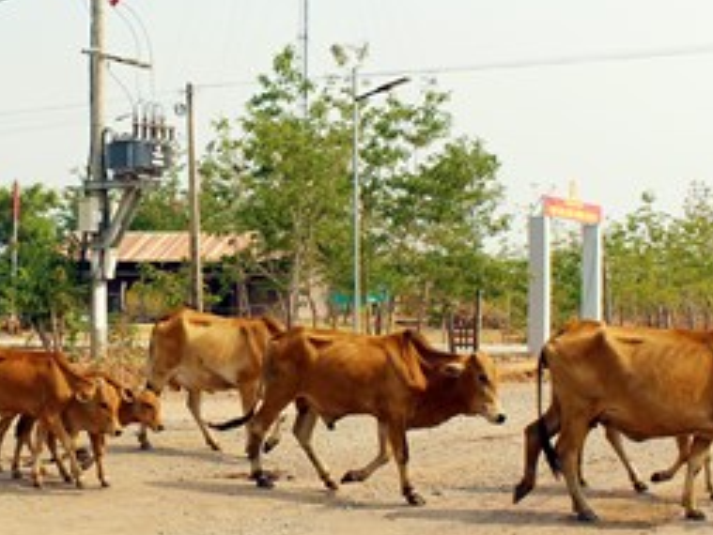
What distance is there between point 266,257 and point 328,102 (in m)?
4.93

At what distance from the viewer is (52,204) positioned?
61623 millimetres

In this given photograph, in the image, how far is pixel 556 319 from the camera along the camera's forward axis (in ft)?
202

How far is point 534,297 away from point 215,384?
19.3 meters

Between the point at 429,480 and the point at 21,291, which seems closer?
the point at 429,480

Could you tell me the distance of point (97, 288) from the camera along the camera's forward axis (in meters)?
34.4

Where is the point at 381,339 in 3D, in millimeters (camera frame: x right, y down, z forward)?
(251, 737, 16218)

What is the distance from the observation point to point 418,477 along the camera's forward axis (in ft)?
57.2

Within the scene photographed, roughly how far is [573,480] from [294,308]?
2929 centimetres

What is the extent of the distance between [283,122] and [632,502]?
29.0 meters

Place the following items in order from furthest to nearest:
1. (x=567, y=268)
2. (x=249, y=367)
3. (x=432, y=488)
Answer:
(x=567, y=268)
(x=249, y=367)
(x=432, y=488)

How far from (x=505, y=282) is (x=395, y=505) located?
107 ft

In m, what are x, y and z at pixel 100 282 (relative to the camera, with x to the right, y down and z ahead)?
(-5.71, 0.35, 34.67)

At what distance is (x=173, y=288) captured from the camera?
48428 millimetres

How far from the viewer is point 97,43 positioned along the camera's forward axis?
3448cm

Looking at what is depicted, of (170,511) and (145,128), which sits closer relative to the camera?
(170,511)

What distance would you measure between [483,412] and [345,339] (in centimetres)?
165

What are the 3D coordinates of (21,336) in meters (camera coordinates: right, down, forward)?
(-10.93, 2.26, 50.49)

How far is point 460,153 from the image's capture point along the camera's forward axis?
45348 mm

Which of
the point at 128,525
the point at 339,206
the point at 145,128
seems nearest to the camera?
the point at 128,525

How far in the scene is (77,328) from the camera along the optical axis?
4061 cm

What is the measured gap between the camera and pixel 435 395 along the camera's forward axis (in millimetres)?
16228

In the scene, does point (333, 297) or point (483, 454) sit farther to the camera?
point (333, 297)
